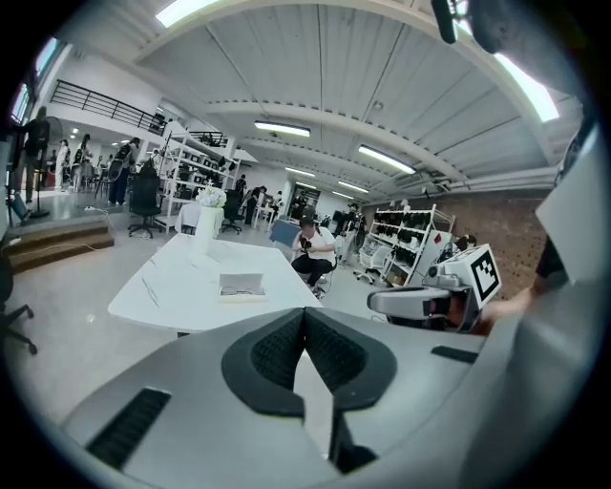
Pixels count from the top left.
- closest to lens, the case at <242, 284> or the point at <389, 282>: the case at <242, 284>
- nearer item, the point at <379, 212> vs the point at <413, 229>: the point at <413, 229>
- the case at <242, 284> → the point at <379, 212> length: 5.1 m
